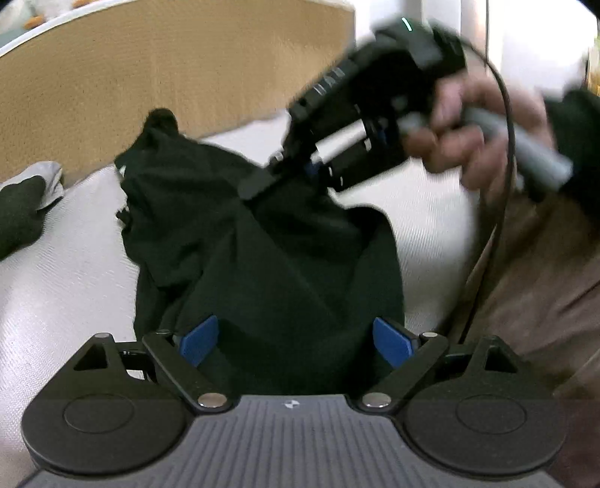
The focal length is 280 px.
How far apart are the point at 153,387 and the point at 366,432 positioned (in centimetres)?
5.4

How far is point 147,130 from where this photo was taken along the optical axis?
0.465m

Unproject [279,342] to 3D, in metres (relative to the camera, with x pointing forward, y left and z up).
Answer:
(0.140, 0.009, -0.044)

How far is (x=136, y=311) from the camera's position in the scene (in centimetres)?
22.5

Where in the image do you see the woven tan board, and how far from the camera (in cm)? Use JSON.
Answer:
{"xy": [158, 75], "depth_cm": 45.4}

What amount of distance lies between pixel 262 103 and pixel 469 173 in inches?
23.01

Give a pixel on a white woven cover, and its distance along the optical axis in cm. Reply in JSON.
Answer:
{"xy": [63, 270], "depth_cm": 27.4}

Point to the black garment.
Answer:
[270,262]

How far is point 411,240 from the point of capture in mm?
307

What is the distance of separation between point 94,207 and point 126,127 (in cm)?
20.9

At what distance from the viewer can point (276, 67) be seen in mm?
583

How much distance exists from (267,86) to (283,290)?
0.623 m

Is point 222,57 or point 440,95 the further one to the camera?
point 222,57

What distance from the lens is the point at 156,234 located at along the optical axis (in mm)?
285

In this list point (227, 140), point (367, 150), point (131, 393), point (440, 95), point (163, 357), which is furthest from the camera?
point (227, 140)

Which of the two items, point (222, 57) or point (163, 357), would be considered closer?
point (163, 357)

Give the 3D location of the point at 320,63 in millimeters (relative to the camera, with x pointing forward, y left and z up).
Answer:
(634, -63, 525)

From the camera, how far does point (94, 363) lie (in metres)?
0.074

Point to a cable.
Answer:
(508, 187)

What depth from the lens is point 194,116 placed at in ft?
1.769

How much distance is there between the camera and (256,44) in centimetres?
52.6

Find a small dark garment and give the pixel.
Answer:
(17, 213)
